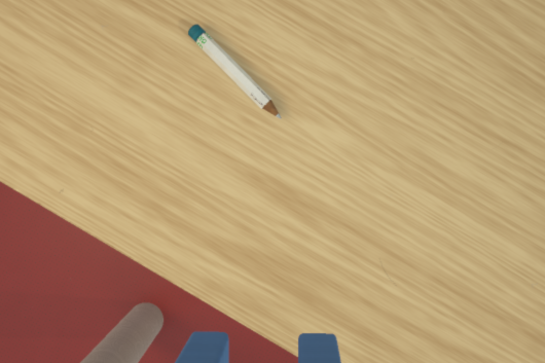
If we only count the gripper's forward direction, how far is the pencil from the fingertips? Tell me briefly.

About 7 inches.

Let me know the depth of the surface at (503, 125). Tell me briefly.

Approximately 12 inches.

The surface at (463, 26) — how far ahead of the fingertips along the approach axis? Tell me briefly.

Estimated 8 inches.

Quick one: fingertip distance to the surface at (211, 161)? Tell me briefly.

About 8 inches from the surface at (211, 161).

Could you tell me how far to the left or right the surface at (503, 125) is from the fingers? Tell me briefly.

I'd say 6 inches right.

Determine if the pencil is positioned left of the end effector. Write 1 for yes and 0 for no.

1

Must the end effector translate rightward to align with the surface at (463, 26)? Write 1 for yes and 0 for no.

1

